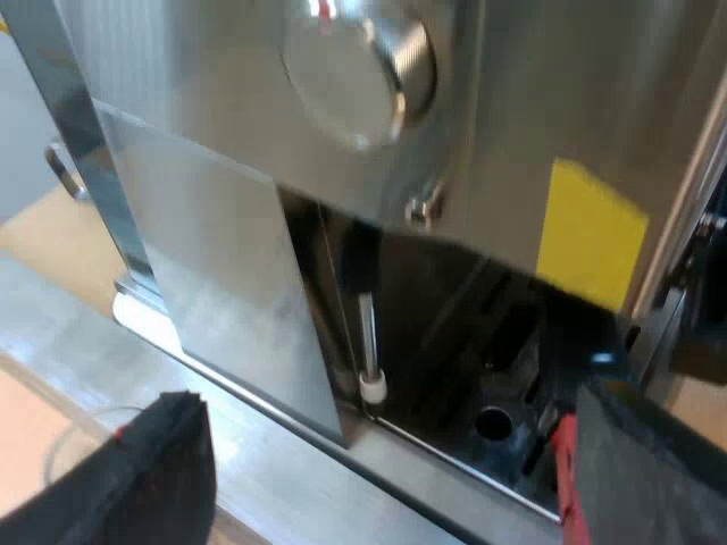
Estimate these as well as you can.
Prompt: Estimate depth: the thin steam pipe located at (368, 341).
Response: 30.2cm

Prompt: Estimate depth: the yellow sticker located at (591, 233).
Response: 17.8cm

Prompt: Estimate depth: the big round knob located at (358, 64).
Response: 16.5cm

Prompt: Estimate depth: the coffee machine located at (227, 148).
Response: 23.9cm

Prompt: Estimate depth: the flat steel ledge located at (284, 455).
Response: 35.1cm

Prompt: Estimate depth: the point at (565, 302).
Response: 22.2cm

